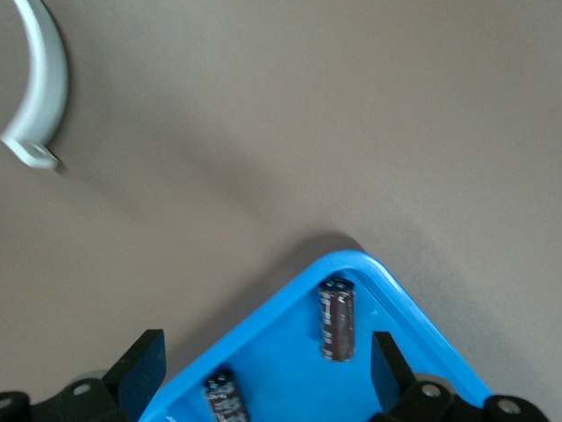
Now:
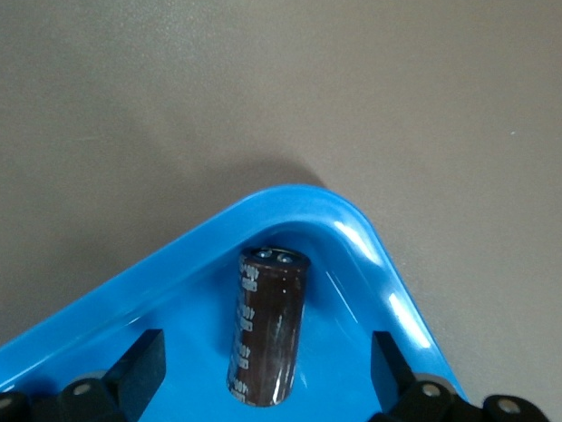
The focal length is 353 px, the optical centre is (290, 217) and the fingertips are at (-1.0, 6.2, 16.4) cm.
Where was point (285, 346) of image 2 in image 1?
[347, 330]
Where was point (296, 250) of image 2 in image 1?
[345, 278]
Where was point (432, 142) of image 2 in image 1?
[415, 210]
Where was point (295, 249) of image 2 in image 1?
[344, 278]
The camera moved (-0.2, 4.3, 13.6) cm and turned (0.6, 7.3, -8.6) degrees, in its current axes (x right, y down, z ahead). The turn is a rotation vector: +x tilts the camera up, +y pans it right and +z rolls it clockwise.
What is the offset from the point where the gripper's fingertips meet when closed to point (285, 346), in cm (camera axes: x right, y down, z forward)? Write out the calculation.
Same point in image 1: (347, 330)
Lens distortion: small
With the camera's turn undone = (347, 330) rotated by (-0.6, -7.3, 8.6) degrees = (284, 337)
Disparity in y = 337 - 346 = -9 px, too small to triangulate
Estimated depth ≈ 13.7 cm
Right of the camera = (x - centre x) * depth / focal length = (285 - 290) * 13.7 / 353 = -0.2 cm
Down from the camera = (y - centre y) * depth / focal length = (346 - 217) * 13.7 / 353 = 5.0 cm
From the fingertips = (right, down, depth) - fingertips = (-0.2, 5.0, 13.7) - (-1.0, 6.2, 16.4) = (0.8, -1.2, -2.7) cm
Between the fingers? maybe
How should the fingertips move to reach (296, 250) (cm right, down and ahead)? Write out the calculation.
Same point in image 1: (345, 278)
Lens distortion: small, but the shift is too small to rely on once the turn is undone
Estimated depth ≈ 15.5 cm
Right of the camera = (x - centre x) * depth / focal length = (296 - 290) * 15.5 / 353 = 0.3 cm
Down from the camera = (y - centre y) * depth / focal length = (250 - 217) * 15.5 / 353 = 1.4 cm
From the fingertips = (right, down, depth) - fingertips = (0.3, 1.4, 15.5) - (-1.0, 6.2, 16.4) = (1.3, -4.8, -0.9) cm
Between the fingers? no
